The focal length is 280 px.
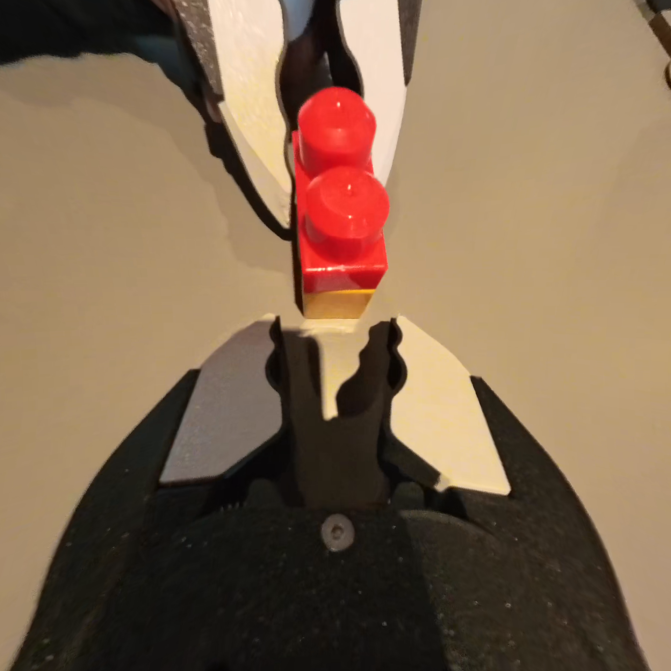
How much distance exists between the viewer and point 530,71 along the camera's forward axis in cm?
21.5

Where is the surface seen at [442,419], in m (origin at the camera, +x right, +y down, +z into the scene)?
(0.028, 0.022, 0.074)

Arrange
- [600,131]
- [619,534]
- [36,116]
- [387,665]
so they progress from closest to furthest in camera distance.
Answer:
[387,665], [619,534], [36,116], [600,131]

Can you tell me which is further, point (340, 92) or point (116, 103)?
point (116, 103)

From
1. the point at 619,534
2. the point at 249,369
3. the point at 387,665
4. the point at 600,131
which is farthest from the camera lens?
the point at 600,131

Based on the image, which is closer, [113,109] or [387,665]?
[387,665]

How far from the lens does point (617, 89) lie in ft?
0.713

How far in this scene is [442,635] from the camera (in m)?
0.038

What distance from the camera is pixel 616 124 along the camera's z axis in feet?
0.683

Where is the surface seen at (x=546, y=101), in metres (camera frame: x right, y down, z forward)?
(0.156, -0.173, 0.208)

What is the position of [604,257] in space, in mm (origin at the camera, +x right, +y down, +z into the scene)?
(171, -50, 180)

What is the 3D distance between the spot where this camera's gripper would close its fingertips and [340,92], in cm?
8.6

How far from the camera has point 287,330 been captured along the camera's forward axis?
0.152 metres

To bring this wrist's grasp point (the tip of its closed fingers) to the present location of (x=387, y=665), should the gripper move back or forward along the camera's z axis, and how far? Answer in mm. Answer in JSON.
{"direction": "back", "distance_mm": 107}

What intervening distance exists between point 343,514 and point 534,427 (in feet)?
0.476

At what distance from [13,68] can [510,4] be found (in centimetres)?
36.7

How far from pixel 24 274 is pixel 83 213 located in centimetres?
4.4

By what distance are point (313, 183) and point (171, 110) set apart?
167 millimetres

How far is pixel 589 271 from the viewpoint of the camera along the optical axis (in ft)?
0.578

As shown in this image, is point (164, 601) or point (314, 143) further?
point (314, 143)

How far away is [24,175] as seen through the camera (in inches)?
6.34

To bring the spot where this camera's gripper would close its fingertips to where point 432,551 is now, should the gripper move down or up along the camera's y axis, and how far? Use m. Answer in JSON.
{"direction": "down", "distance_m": 0.046}

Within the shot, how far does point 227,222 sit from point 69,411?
0.124 metres

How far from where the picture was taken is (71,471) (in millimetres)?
128

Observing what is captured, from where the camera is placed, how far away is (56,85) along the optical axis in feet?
0.583

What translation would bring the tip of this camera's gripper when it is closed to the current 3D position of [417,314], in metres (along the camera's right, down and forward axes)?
(0.047, -0.001, 0.018)

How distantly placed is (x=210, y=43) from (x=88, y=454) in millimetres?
179
